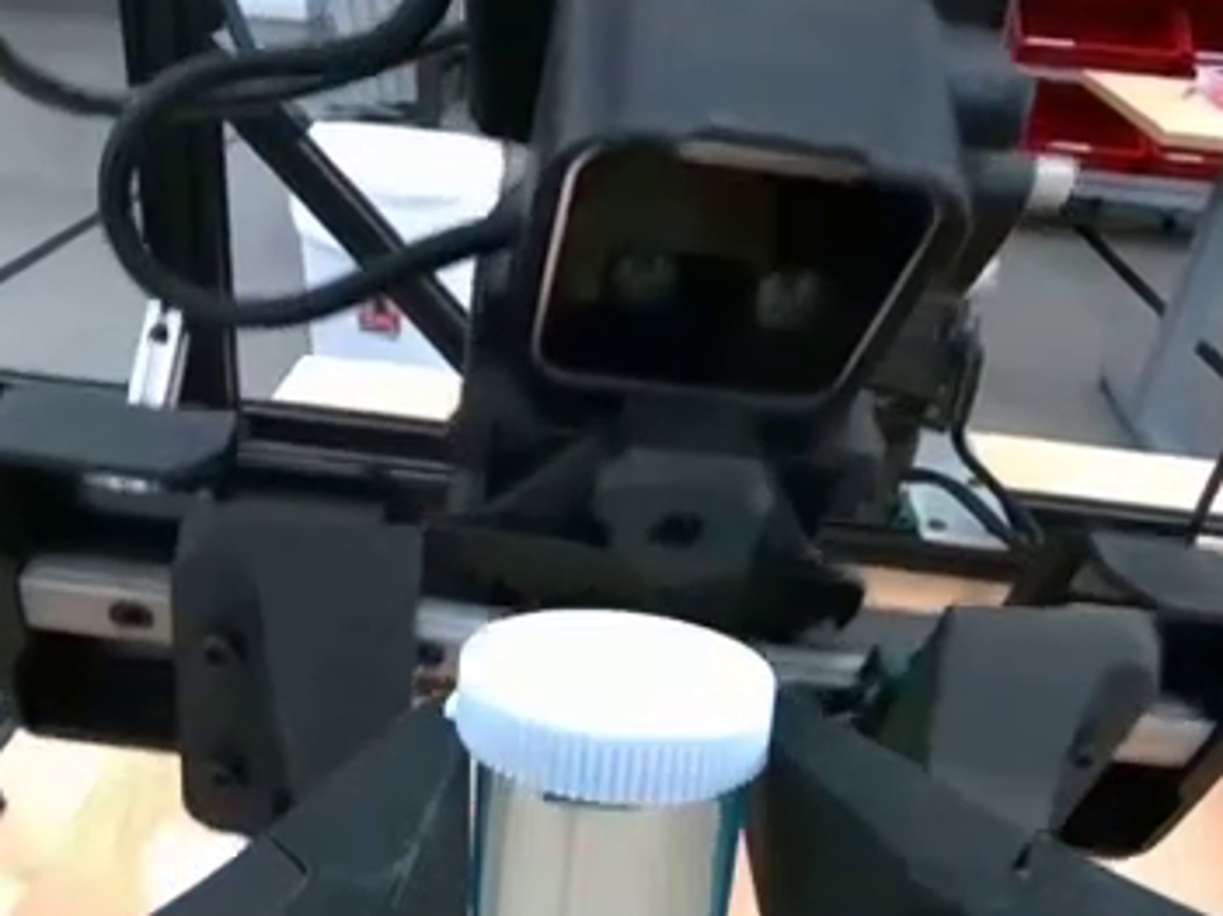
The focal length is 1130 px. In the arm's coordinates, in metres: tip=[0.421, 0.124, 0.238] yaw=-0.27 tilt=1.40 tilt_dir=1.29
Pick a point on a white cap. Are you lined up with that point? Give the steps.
White cap: at (614, 712)
Where the gripper would land if lowered straight down: (600, 732)
Gap right in the image: about -0.002 m
Gap up in the image: about -0.017 m
Image right, in the arm's axes = (cos(yaw), sin(yaw)) = (cos(-0.27), sin(-0.27)) = (0.964, -0.267)
Image up, in the arm's axes = (-sin(yaw), cos(yaw)) = (0.267, 0.964)
Move = gap right * image right + gap up * image up = -0.002 * (0.964, -0.267) + (-0.017) * (0.267, 0.964) = (-0.006, -0.016) m
Target = tip + move = (0.421, 0.124) + (-0.006, -0.016) = (0.415, 0.108) m
Length of the move = sqrt((-0.006)^2 + (-0.016)^2) = 0.017 m
Lined up (within 0.02 m)? 0.017 < 0.02, so yes
